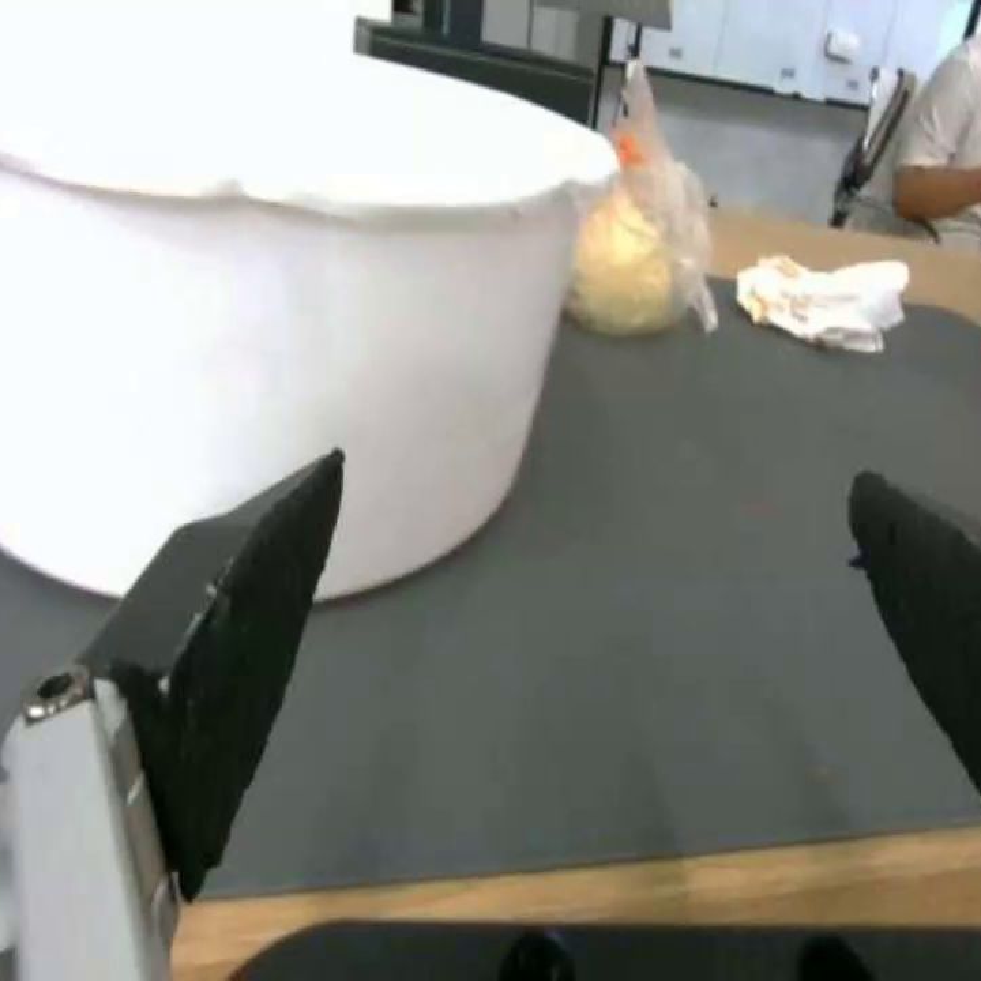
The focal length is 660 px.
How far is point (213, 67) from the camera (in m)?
0.27
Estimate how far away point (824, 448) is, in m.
0.31
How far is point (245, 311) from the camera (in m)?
0.12
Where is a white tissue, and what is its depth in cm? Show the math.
Position in the image: (845, 308)
Opposite edges: (737, 300), (900, 308)
Size in pixels = sqrt((900 - 737)**2 + (308 - 300)**2) = 163 px
Actual size ~ 10.1 cm
Distance = focal length * actual size / size in pixels = 660 * 10.1 / 163 = 40.9 cm
